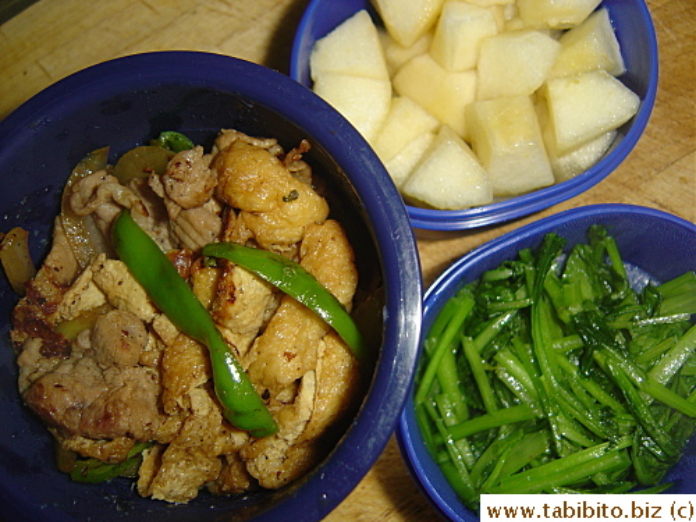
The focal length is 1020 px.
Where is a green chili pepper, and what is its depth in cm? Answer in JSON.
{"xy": [192, 325], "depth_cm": 25.5}
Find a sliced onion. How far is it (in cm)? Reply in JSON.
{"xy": [82, 224], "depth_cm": 27.8}
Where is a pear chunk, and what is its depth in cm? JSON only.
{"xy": [510, 145], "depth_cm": 33.5}
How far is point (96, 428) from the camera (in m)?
0.26
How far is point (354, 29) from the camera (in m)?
0.35
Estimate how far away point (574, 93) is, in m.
0.34
